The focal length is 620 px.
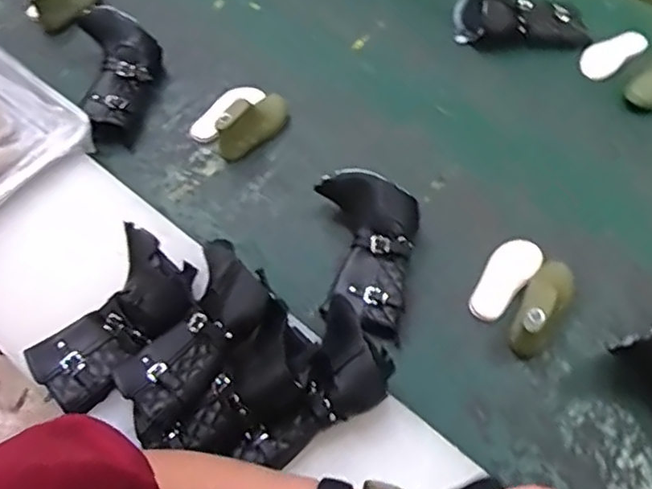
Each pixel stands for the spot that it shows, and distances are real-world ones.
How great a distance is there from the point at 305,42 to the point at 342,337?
23.80 inches

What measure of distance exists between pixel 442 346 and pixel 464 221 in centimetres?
17.9

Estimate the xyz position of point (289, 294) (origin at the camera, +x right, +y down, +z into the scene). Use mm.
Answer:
(-45, 63, 777)

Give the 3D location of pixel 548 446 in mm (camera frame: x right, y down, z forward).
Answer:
(238, 216, 668)

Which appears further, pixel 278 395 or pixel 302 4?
pixel 302 4

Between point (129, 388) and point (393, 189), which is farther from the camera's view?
point (393, 189)

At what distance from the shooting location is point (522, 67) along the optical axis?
1027 mm

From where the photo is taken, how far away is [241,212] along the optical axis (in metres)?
0.872

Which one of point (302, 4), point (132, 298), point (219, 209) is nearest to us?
point (132, 298)

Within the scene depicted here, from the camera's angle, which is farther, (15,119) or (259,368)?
(15,119)

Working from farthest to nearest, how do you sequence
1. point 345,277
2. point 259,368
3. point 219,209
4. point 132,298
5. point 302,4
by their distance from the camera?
1. point 302,4
2. point 219,209
3. point 345,277
4. point 132,298
5. point 259,368

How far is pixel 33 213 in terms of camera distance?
31.59 inches

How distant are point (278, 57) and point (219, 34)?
11.8 centimetres

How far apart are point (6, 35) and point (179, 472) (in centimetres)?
96.1

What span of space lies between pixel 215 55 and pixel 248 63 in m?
0.057

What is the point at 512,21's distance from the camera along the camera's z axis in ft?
3.350

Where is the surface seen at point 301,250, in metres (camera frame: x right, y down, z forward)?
(-0.033, 0.008, 0.817)

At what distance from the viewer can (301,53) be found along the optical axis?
3.461 feet

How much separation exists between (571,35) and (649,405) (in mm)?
621

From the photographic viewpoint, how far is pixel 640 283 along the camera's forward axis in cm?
83.8

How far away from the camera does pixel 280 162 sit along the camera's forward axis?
0.928 meters

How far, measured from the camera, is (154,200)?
876mm

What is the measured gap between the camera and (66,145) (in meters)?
0.842
